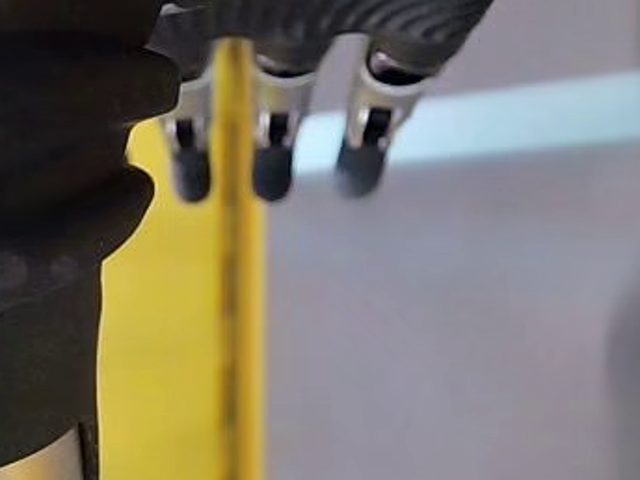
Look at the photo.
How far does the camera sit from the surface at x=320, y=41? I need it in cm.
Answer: 10.3 cm
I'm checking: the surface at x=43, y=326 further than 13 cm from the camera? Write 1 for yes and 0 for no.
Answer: 0
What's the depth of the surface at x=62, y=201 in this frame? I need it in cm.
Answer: 6.2 cm
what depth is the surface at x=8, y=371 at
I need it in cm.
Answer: 6.8 cm
